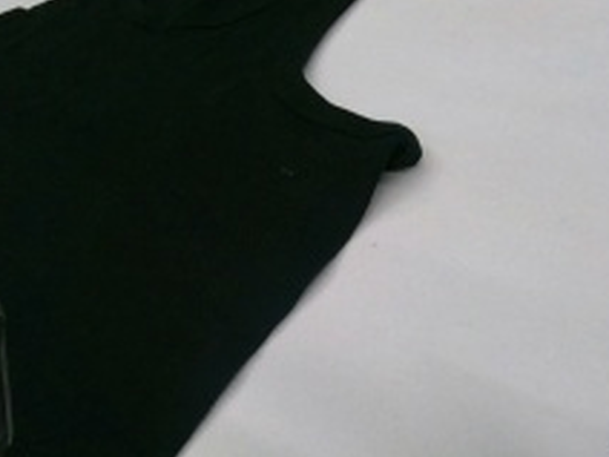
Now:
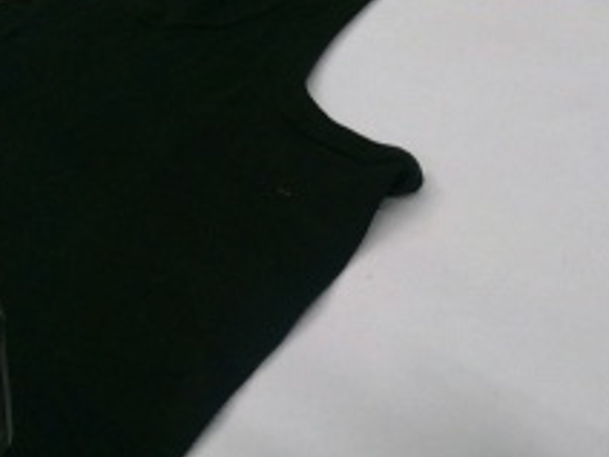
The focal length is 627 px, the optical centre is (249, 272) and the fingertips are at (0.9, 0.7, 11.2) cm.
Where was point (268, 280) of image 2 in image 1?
[273, 257]
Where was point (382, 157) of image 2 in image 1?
[380, 132]
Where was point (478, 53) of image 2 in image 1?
[469, 33]
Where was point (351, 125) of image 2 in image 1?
[349, 106]
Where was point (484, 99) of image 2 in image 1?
[477, 75]
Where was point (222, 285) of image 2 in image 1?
[228, 265]
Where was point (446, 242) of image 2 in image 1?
[447, 210]
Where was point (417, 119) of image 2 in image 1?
[414, 97]
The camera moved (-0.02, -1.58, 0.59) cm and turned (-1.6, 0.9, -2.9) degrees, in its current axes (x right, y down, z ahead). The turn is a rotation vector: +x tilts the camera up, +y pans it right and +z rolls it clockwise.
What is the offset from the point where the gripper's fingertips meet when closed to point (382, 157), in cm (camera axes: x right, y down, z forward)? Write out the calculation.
Match in image 1: (380, 132)
Lens distortion: small
With the camera's turn undone = (380, 132) rotated by (1.6, -0.9, 2.9) degrees = (378, 121)
Disparity in y = 121 - 157 = -36 px
Pixels from centre = 121 - 272 = -151 px
Depth = (focal length × move down - pixels from centre × move ahead) / disparity = (627 × (-1.58) - (-151) × 0.59) / (-36) = (-990.66 - (-89.09)) / (-36) = -901.57 / (-36) = 25.0 cm
Right of the camera = (x - centre x) × depth / focal length = (382 - 249) × 25.0 / 627 = 5.3 cm
Down from the camera = (y - centre y) × depth / focal length = (157 - 272) × 25.0 / 627 = -4.6 cm
Offset = (right, down, depth) - fingertips = (5.3, -4.6, 25.0) - (0.9, 0.7, 11.2) = (4.4, -5.3, 13.8) cm
Is that point where the fingertips would close? no
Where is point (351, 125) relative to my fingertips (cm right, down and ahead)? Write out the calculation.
Match in image 1: (349, 106)
Lens distortion: small
With the camera's turn undone = (349, 106) rotated by (1.6, -0.9, 2.9) degrees = (348, 93)
Disparity in y = 93 - 125 = -32 px
Pixels from centre = 93 - 272 = -179 px
Depth = (focal length × move down - pixels from centre × move ahead) / disparity = (627 × (-1.58) - (-179) × 0.59) / (-32) = (-990.66 - (-105.61)) / (-32) = -885.05 / (-32) = 27.7 cm
Right of the camera = (x - centre x) × depth / focal length = (351 - 249) × 27.7 / 627 = 4.5 cm
Down from the camera = (y - centre y) × depth / focal length = (125 - 272) × 27.7 / 627 = -6.5 cm
Offset = (right, down, depth) - fingertips = (4.5, -6.5, 27.7) - (0.9, 0.7, 11.2) = (3.6, -7.2, 16.5) cm
Is that point where the fingertips would close? no
